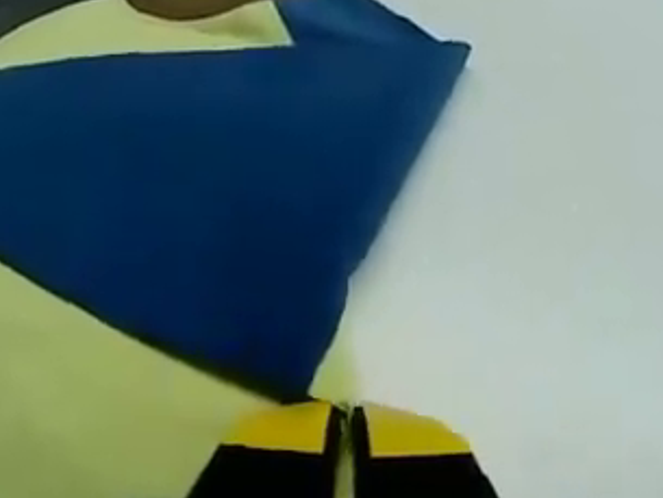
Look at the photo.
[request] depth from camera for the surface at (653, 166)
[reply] 6.3 inches
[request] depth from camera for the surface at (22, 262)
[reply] 5.6 inches
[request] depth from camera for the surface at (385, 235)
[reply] 5.9 inches
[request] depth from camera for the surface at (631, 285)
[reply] 5.4 inches
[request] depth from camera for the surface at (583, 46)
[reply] 7.7 inches
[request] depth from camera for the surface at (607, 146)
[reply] 6.5 inches
